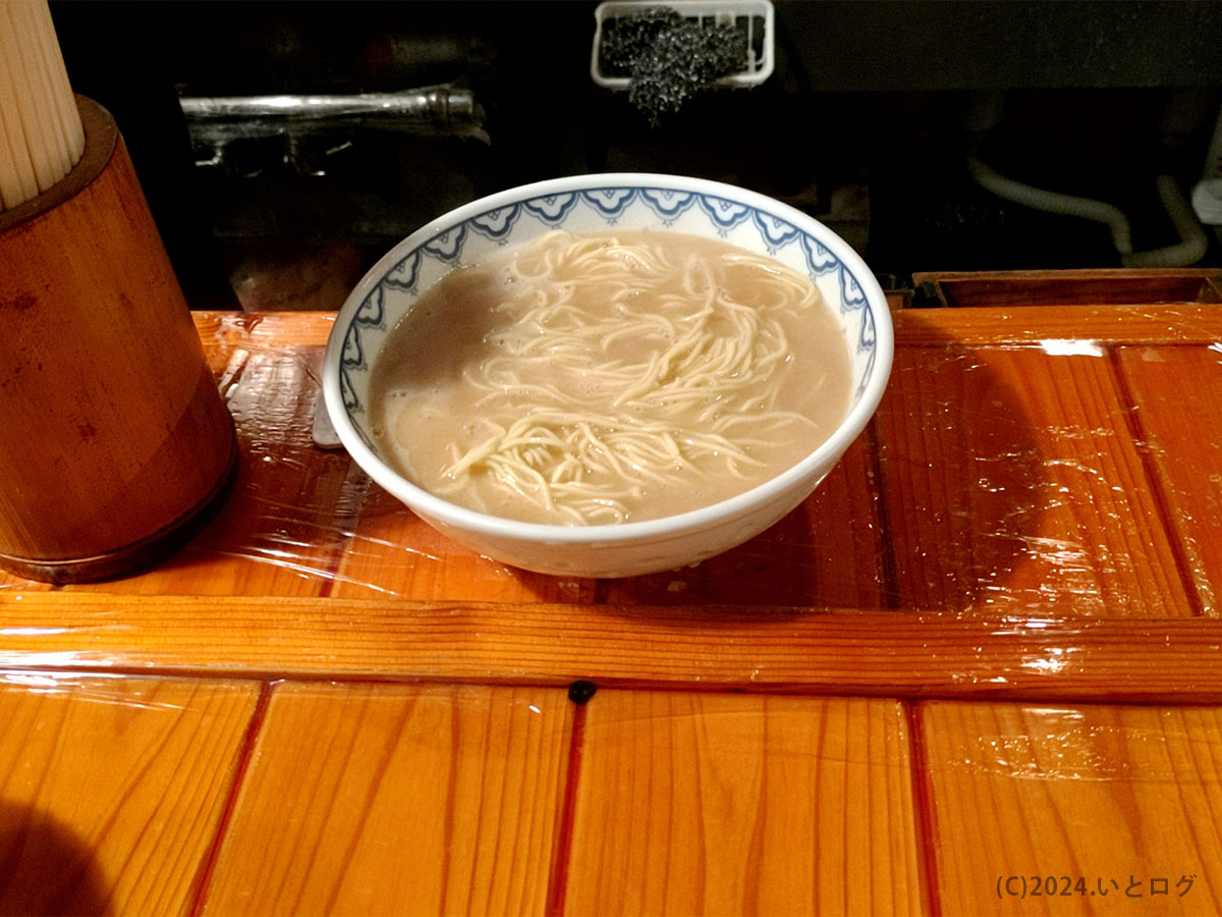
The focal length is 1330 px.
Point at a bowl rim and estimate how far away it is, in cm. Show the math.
Position in the image: (606, 530)
Edges: (328, 412), (890, 338)
Apparent size = sqrt((890 - 328)**2 + (412 - 338)**2) = 567 px
Real size ~ 18.6 cm
Distance from the camera = focal length * real size / apparent size = 1330 * 18.6 / 567 = 43.6 cm
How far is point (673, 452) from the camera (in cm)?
47.2
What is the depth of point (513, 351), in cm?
52.4
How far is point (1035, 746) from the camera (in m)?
0.426
